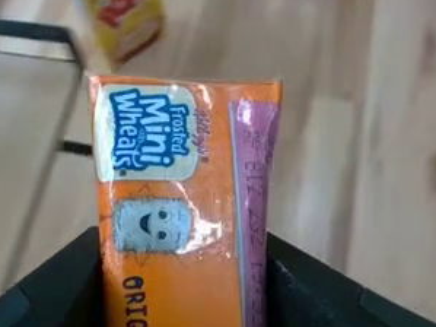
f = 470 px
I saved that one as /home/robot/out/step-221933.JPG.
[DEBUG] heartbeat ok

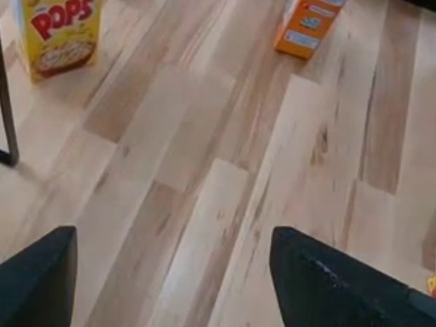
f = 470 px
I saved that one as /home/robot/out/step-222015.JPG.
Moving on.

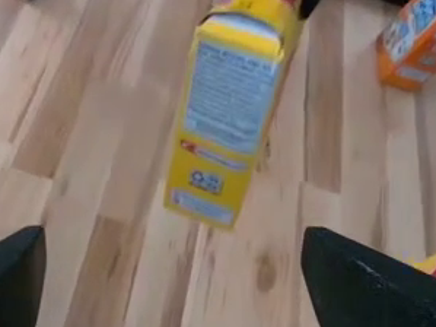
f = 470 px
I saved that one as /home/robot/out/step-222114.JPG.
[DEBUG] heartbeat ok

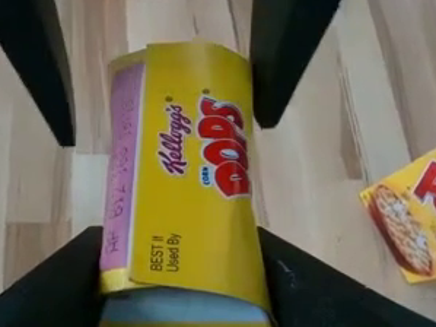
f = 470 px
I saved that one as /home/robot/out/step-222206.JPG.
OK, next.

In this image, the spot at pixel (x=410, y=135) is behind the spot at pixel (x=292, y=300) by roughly 334 mm.
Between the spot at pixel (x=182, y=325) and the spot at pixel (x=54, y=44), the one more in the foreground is the spot at pixel (x=182, y=325).
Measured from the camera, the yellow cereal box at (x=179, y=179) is 90 mm away.
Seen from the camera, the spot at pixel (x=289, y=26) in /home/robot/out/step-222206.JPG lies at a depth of 108 mm.
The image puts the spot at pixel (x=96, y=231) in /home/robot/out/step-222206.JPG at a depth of 99 mm.
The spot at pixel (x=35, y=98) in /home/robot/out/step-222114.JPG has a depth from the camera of 420 mm.
